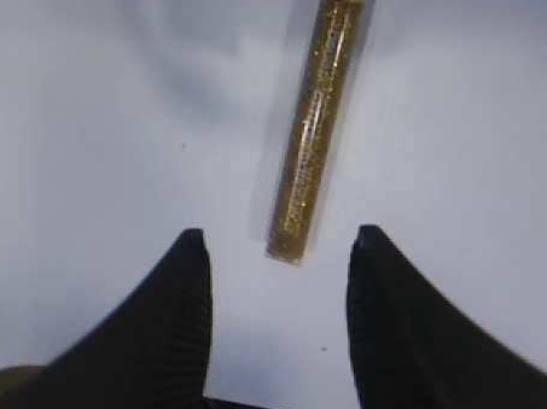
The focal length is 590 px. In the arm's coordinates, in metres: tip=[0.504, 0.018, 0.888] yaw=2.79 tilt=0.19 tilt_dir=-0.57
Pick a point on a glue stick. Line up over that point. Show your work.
Glue stick: at (319, 109)
Spot straight below the gripper: (315, 104)
Error right in the image: about 0.002 m
Error up in the image: about -0.002 m
Image right, in the arm's axes = (cos(yaw), sin(yaw)) = (cos(2.79), sin(2.79)) = (-0.939, 0.344)
Image up, in the arm's axes = (-sin(yaw), cos(yaw)) = (-0.344, -0.939)
Move = error right * image right + error up * image up = 0.002 * (-0.939, 0.344) + (-0.002) * (-0.344, -0.939) = (-0.001, 0.003) m
Goal = tip + move = (0.504, 0.018) + (-0.001, 0.003) = (0.503, 0.021) m
Length of the move = sqrt((-0.001)^2 + 0.003^2) = 0.003 m
Already lined up (within 0.02 m)? 0.003 < 0.02, so yes
